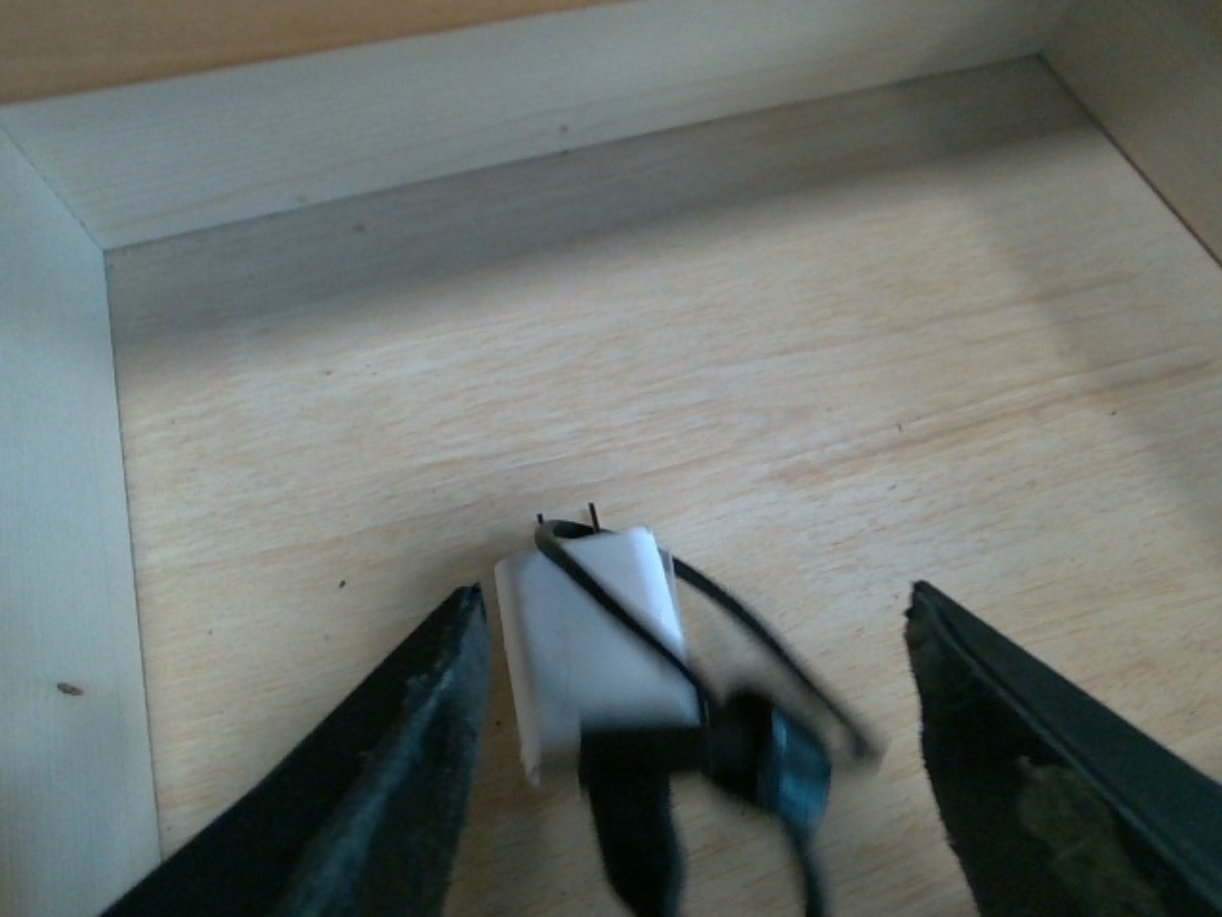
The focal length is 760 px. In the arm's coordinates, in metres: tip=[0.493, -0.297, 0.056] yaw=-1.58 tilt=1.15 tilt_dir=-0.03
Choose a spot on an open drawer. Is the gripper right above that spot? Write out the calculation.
Open drawer: at (860, 381)
Spot straight below the gripper: (637, 753)
Gap right in the picture ~ 0.072 m
Gap up in the picture ~ 0.119 m
Picture right, in the arm's axes = (cos(yaw), sin(yaw)) = (cos(-1.58), sin(-1.58)) = (-0.009, -1.000)
Picture up, in the arm's axes = (-sin(yaw), cos(yaw)) = (1.000, -0.009)
Move = gap right * picture right + gap up * picture up = 0.072 * (-0.009, -1.000) + 0.119 * (1.000, -0.009) = (0.118, -0.073) m
Goal = tip + move = (0.493, -0.297) + (0.118, -0.073) = (0.611, -0.370) m
Distance to move = sqrt(0.118**2 + (-0.073)**2) = 0.139 m
Lined up (within 0.02 m)? 0.139 >= 0.02, so no
